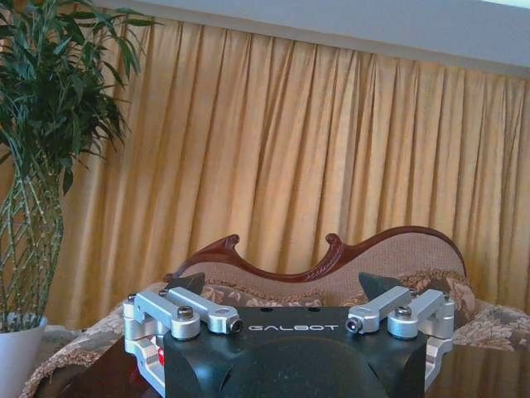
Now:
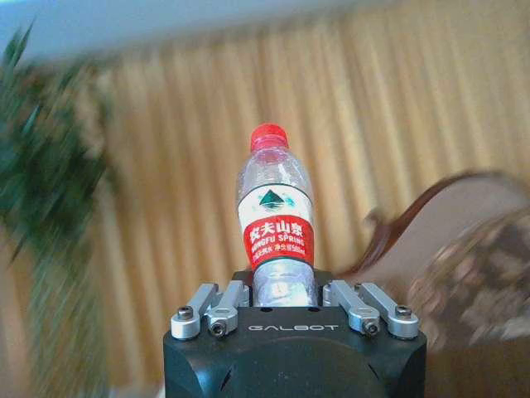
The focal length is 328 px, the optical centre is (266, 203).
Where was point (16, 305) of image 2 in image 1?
out of view
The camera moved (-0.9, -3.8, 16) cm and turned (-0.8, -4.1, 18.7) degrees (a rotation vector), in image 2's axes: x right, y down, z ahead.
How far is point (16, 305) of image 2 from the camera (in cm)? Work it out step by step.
Same point in image 1: out of view, so can't triangulate
Estimated depth ≈ 150.3 cm
